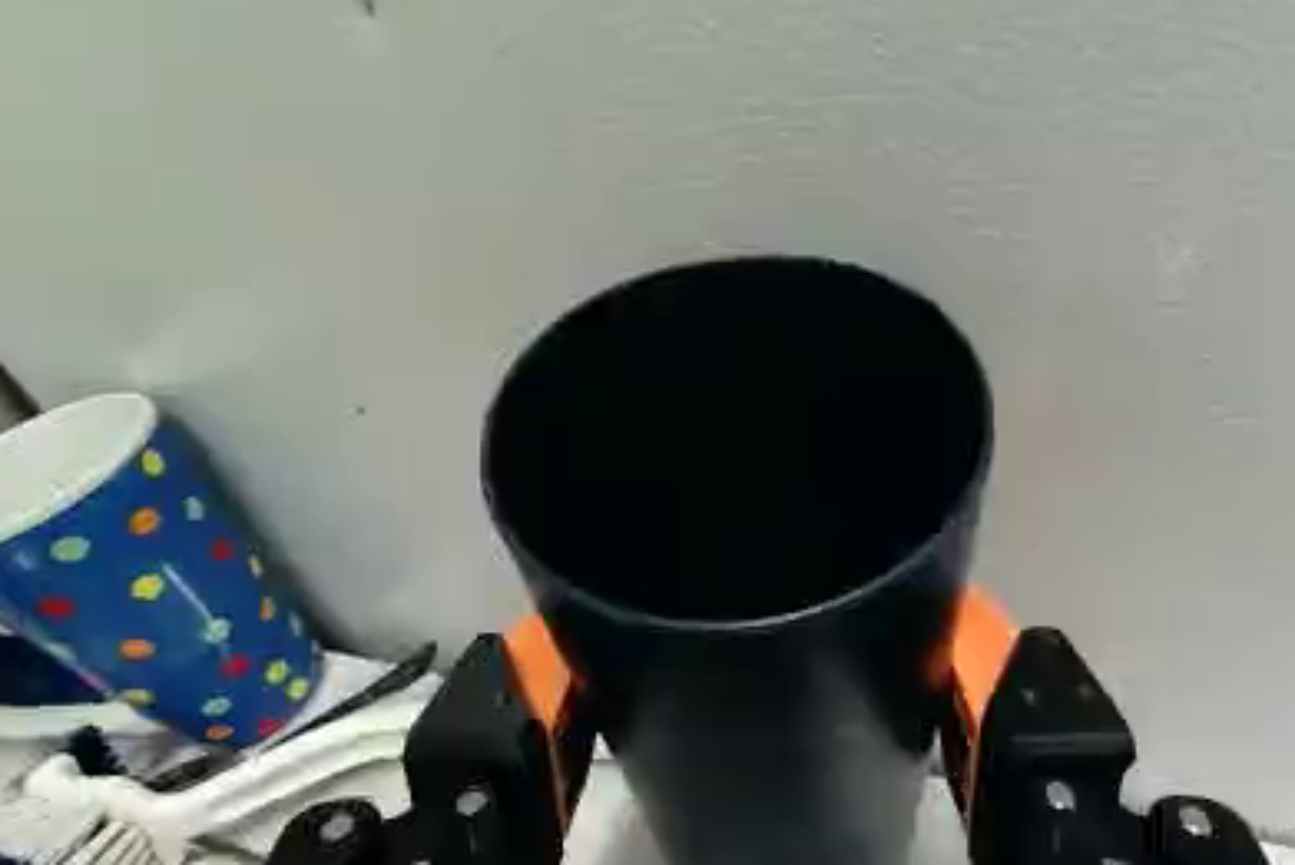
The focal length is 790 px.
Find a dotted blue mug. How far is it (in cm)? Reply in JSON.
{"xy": [84, 528], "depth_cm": 26.6}
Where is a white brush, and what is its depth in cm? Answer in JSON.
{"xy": [84, 850], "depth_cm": 27.1}
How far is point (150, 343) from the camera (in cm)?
28.7
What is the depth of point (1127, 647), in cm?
21.5
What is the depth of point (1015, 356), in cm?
17.4
